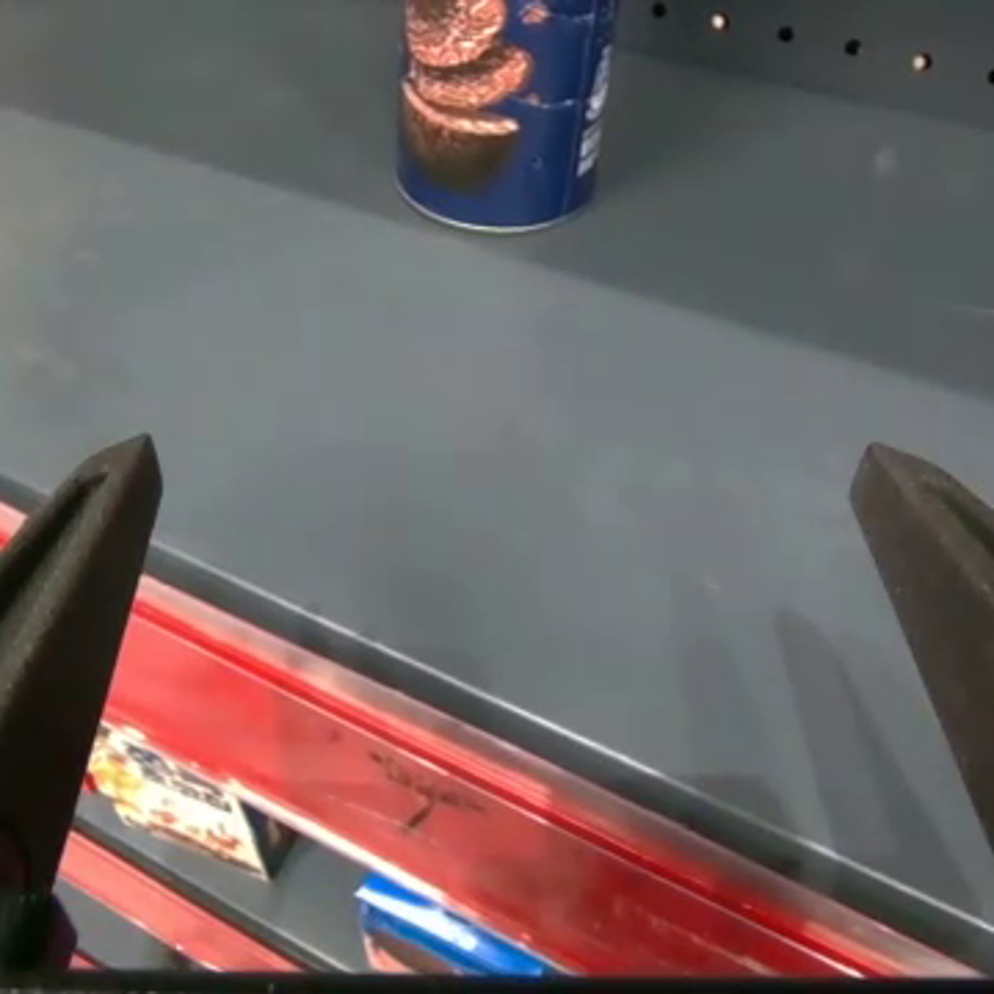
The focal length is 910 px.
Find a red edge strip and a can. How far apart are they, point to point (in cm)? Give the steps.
Red edge strip: pixel (448, 810), depth ~ 17.3 cm
Can: pixel (503, 56), depth ~ 23.8 cm
Difference across the image ~ 17.7 cm
Depth difference = 23.8 - 17.3 = 6.5 cm
Total distance = sqrt(difference across the image**2 + depth difference**2) = sqrt(17.7**2 + 6.5**2) = 18.9 cm
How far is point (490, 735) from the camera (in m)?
0.174
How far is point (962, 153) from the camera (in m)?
0.303
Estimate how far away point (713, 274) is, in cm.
26.3
